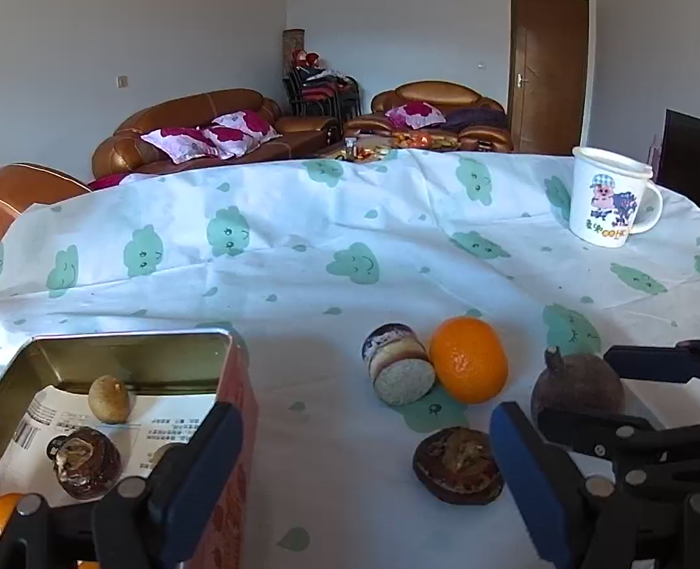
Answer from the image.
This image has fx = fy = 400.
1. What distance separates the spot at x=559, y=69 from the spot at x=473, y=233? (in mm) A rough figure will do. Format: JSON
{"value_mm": 4295}
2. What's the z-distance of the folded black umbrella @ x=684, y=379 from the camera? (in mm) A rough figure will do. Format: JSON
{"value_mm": null}
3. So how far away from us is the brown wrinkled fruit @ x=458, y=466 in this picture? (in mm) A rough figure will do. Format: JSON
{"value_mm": 143}
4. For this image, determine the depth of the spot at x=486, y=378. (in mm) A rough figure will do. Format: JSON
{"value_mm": 181}
